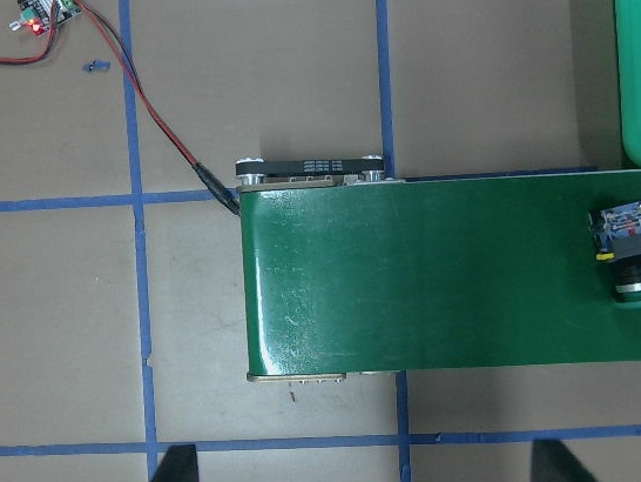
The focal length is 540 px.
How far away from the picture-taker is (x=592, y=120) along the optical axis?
0.49 m

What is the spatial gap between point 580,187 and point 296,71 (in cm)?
26.7

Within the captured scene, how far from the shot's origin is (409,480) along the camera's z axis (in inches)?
19.80

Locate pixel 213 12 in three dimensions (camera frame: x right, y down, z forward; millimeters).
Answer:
(-100, -213, 515)

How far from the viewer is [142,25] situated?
1.701 ft

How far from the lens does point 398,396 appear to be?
50.4cm

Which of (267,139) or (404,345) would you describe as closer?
(404,345)

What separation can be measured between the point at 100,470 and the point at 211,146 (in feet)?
1.09

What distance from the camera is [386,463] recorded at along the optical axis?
0.50 metres

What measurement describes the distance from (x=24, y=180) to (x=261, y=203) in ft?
0.83

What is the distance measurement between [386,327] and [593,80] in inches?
11.58

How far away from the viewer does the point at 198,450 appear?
0.52m

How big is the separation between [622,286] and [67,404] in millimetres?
504

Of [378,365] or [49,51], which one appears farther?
[49,51]

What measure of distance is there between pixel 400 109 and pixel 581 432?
1.111 feet

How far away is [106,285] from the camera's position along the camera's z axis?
0.52 metres

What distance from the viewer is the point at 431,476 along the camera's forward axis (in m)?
0.50

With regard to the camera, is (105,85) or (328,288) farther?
(105,85)

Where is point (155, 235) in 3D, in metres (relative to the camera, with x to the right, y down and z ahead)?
(-0.157, -0.005, 0.518)

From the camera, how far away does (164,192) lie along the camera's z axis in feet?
1.70

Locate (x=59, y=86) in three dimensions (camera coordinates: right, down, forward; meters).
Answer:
(-0.249, -0.147, 0.523)
